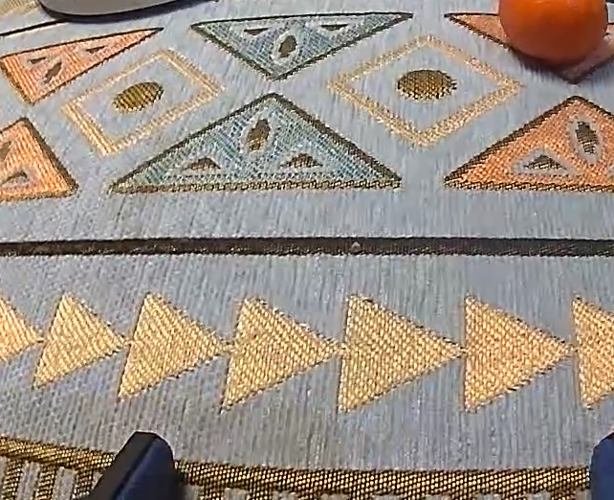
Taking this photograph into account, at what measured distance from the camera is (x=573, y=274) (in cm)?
13.7

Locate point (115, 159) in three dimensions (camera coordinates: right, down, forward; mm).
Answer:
(-63, -30, 184)

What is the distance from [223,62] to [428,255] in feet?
0.365

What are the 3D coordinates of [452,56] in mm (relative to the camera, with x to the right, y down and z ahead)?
(49, -68, 194)

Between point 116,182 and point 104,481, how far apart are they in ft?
0.349

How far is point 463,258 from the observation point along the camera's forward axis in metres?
0.145

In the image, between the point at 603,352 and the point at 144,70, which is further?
the point at 144,70

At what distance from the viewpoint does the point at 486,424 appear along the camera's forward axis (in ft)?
0.391

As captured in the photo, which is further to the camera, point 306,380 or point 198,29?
point 198,29

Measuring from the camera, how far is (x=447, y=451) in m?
0.117

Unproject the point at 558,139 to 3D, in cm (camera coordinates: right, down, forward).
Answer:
(7.5, -3.4, 16.5)

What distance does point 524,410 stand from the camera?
0.392ft

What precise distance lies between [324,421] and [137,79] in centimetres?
14.8

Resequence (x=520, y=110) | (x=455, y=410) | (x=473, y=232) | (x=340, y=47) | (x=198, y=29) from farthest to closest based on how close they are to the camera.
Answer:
(x=198, y=29) → (x=340, y=47) → (x=520, y=110) → (x=473, y=232) → (x=455, y=410)

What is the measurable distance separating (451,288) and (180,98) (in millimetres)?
117

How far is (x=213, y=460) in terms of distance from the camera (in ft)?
0.404

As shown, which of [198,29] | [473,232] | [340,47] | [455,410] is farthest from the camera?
[198,29]

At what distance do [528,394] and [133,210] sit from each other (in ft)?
0.394

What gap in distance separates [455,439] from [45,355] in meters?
0.106

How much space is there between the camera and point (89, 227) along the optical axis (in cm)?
16.9

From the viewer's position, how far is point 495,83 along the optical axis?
0.183m

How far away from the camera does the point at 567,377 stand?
122 millimetres
